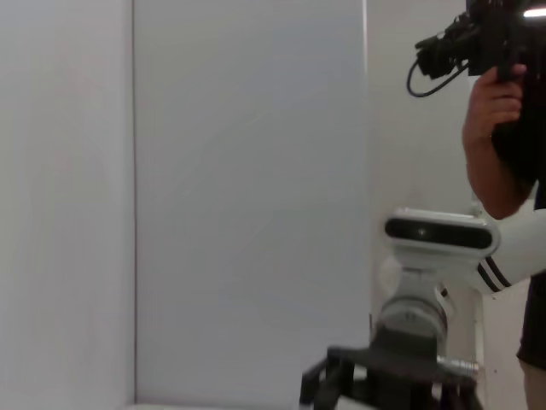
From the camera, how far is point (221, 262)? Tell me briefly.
829 mm from the camera.
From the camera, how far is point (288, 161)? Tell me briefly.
803 mm from the camera.
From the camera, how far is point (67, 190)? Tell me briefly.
688 mm from the camera.
